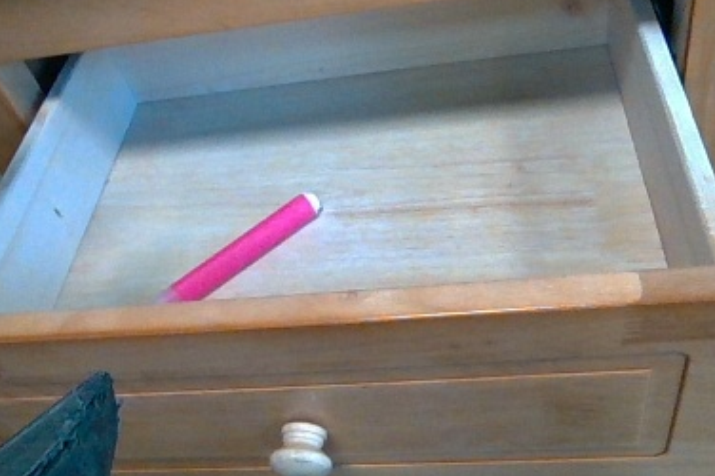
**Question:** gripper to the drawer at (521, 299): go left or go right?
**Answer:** right

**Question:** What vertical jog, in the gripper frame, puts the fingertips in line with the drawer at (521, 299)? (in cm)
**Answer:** 7.4 cm down

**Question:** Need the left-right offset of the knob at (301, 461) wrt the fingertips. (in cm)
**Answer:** 2.8 cm left

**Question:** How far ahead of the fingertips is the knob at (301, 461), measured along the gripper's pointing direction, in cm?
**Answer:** 13.2 cm

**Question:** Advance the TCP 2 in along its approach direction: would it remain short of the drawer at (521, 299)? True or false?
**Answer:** true

